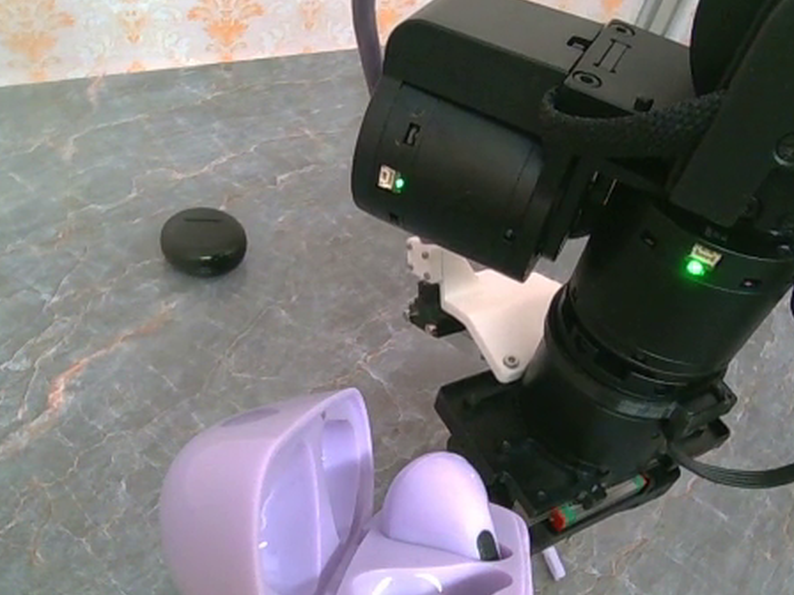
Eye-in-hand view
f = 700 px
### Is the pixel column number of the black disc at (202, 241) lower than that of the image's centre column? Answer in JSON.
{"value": "yes"}

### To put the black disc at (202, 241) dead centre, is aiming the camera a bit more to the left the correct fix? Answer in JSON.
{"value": "yes"}

